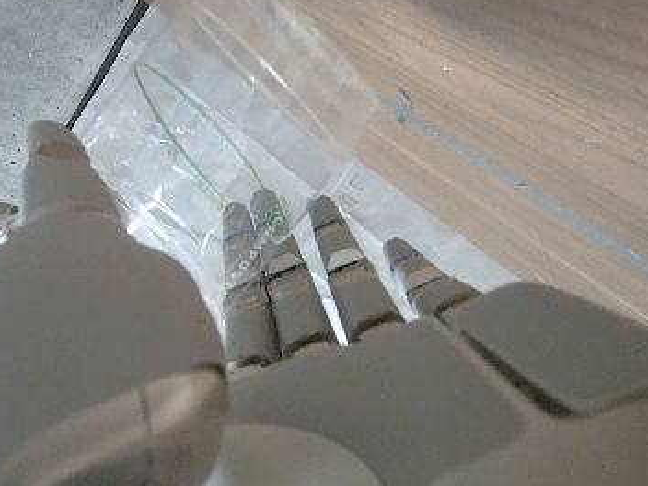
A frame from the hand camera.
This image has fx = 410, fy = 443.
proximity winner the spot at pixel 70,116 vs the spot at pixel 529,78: The spot at pixel 529,78.
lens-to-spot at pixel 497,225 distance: 45.5 cm.
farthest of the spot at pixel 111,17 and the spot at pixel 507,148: The spot at pixel 111,17.
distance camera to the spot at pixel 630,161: 23.3 cm.
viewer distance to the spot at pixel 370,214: 64.1 cm.
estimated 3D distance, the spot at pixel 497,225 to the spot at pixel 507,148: 16.2 cm.
